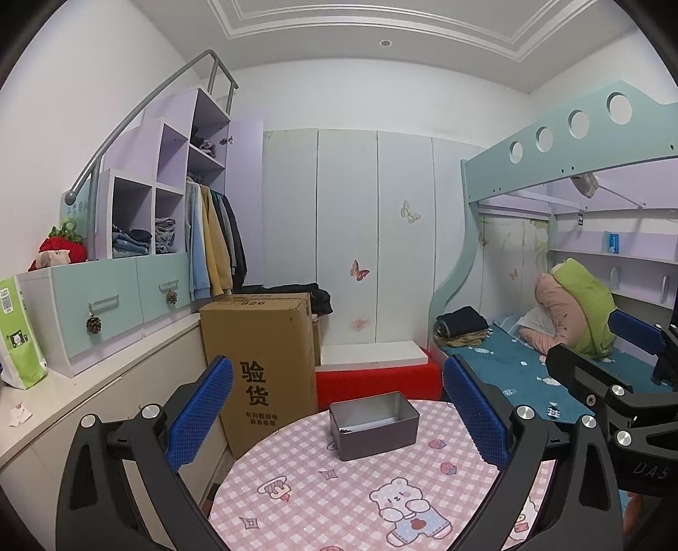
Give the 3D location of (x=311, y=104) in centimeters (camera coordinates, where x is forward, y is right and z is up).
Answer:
(155.1, -20.8, 129.0)

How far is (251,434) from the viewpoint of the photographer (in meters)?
1.067

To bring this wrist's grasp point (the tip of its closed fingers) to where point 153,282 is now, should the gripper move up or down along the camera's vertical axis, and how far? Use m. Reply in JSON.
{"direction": "up", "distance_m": 0.042}

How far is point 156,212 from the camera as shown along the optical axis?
102.0cm

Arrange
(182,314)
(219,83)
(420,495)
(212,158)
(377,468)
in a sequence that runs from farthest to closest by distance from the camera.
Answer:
(219,83), (212,158), (182,314), (377,468), (420,495)

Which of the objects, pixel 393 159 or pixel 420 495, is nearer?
pixel 420 495

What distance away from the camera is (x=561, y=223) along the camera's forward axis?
158.5 cm

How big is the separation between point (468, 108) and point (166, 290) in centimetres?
237.0

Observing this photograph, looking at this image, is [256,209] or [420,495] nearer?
[420,495]

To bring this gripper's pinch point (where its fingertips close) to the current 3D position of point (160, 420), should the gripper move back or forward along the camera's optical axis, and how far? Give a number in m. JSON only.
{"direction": "back", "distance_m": 0.069}

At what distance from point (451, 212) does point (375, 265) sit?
0.664m

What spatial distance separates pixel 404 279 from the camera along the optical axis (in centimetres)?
174.3

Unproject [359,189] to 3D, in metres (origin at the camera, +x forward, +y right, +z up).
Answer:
(1.651, 0.127, 0.623)

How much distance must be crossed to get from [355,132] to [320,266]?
96.1 cm

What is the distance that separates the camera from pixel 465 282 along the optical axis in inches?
68.65

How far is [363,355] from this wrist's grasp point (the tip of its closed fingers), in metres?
1.514

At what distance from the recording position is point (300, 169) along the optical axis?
161.6 cm

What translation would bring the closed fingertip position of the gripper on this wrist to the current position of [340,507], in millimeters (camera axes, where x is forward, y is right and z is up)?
(142, 1, -283)

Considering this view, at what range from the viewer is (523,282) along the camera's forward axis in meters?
1.754

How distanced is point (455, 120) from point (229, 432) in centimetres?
252.2

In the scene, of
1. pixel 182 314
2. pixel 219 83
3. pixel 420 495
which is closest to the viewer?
pixel 420 495

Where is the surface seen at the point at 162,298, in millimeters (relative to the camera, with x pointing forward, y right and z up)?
(875, -713, -55)

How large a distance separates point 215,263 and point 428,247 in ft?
4.373

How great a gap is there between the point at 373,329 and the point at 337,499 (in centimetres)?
151.4

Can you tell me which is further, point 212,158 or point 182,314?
point 212,158

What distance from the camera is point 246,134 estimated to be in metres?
1.475

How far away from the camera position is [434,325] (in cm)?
171.6
